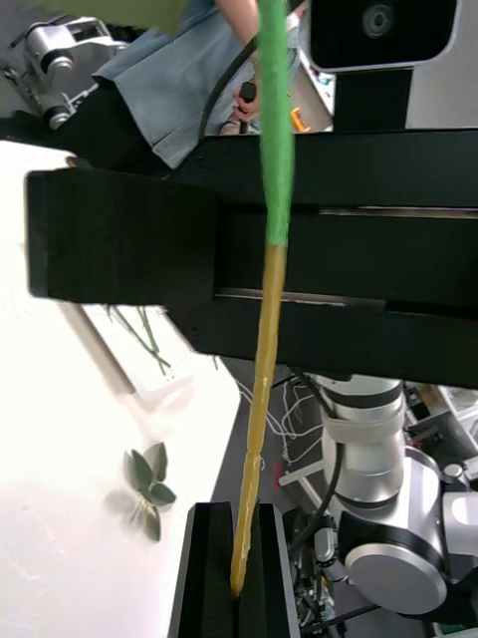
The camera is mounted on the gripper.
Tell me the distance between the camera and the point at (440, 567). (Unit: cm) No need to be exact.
approximately 33 cm
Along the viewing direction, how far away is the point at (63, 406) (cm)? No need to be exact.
approximately 51 cm
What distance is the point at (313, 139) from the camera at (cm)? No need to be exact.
approximately 10 cm
